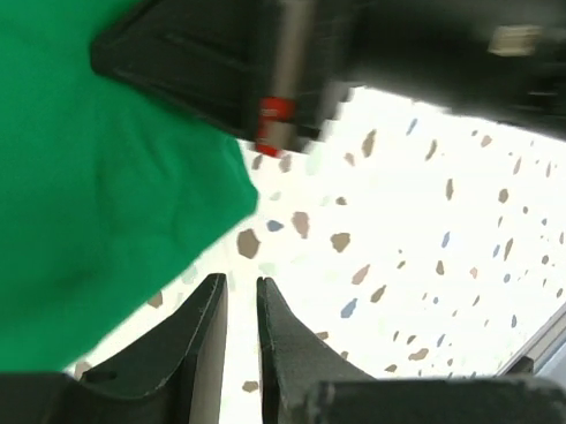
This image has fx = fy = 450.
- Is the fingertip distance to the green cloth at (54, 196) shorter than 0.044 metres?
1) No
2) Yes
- 1)
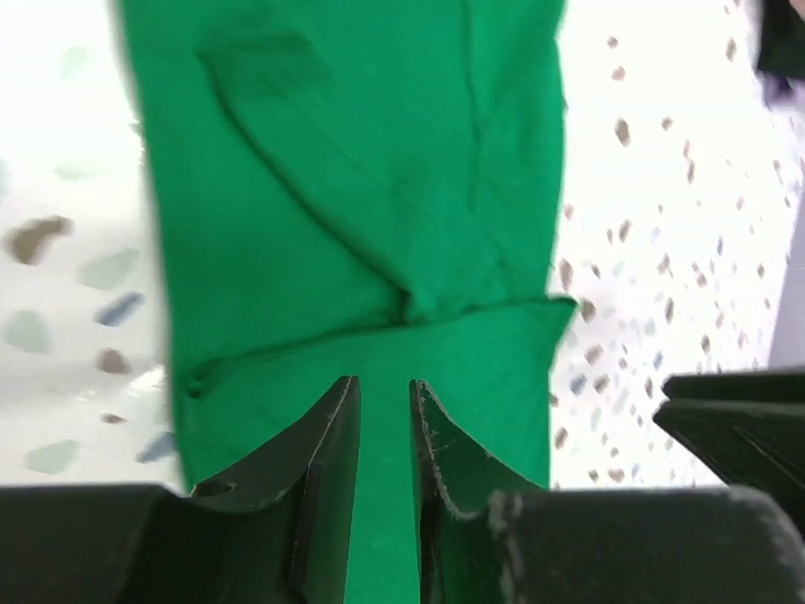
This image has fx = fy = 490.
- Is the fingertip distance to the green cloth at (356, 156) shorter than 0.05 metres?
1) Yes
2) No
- 2)
